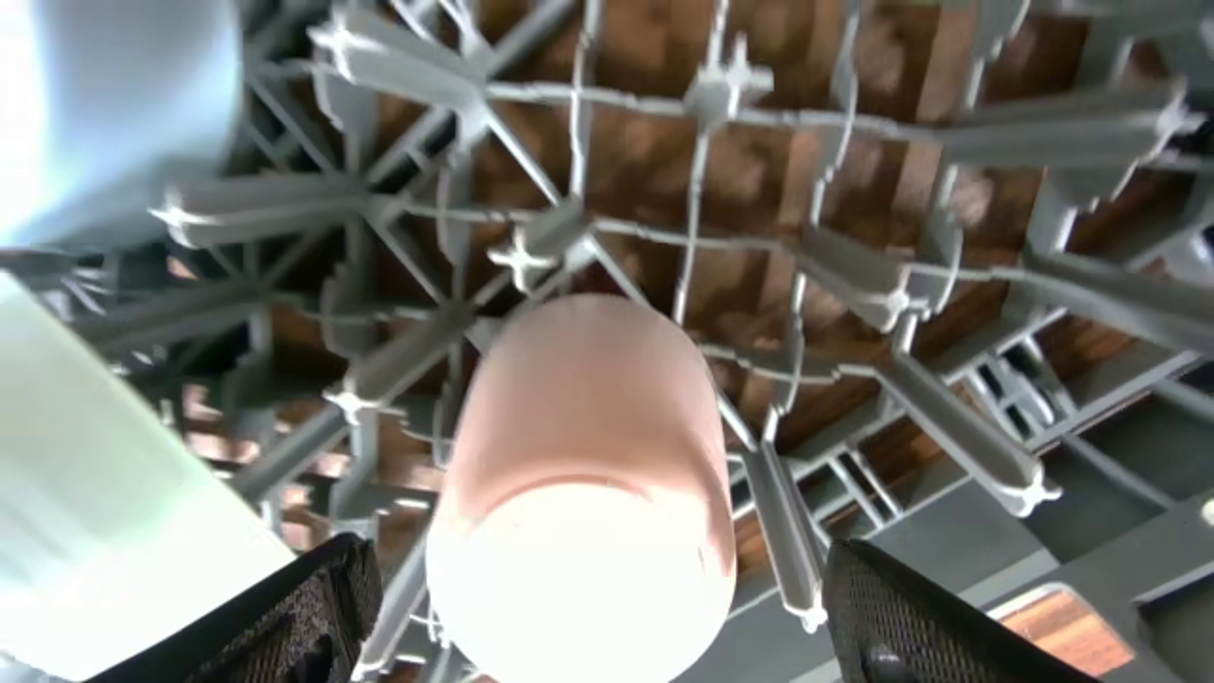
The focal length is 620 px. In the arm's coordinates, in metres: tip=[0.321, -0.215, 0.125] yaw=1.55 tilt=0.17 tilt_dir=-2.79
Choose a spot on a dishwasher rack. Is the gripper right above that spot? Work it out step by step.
Dishwasher rack: at (987, 143)
Where the gripper would land: (608, 494)
Gap right in the picture ≈ 0.095 m
Gap up in the picture ≈ 0.067 m
Picture right, in the arm's axes = (cos(yaw), sin(yaw)) = (cos(1.55), sin(1.55)) = (0.021, 1.000)
Picture up, in the arm's axes = (-sin(yaw), cos(yaw)) = (-1.000, 0.021)
Move = gap right · picture right + gap up · picture up = 0.095 · (0.021, 1.000) + 0.067 · (-1.000, 0.021) = (-0.065, 0.096) m
New position = tip + move = (0.321, -0.215) + (-0.065, 0.096) = (0.256, -0.119) m
Length of the move = √((-0.065)² + 0.096²) = 0.116 m
Lined up (within 0.02 m)? 0.116 ≥ 0.02, so no
